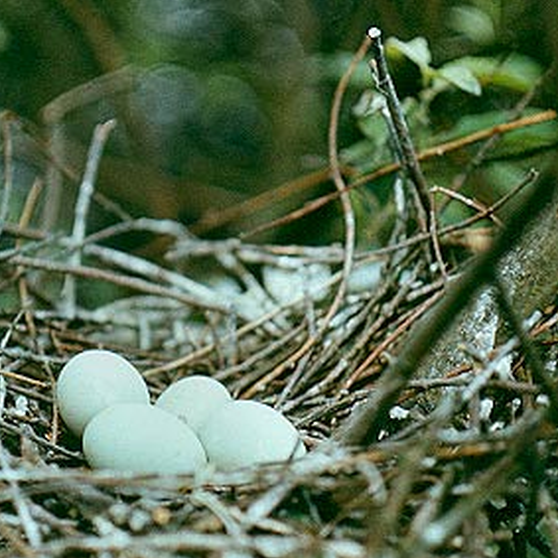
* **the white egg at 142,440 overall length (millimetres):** 48
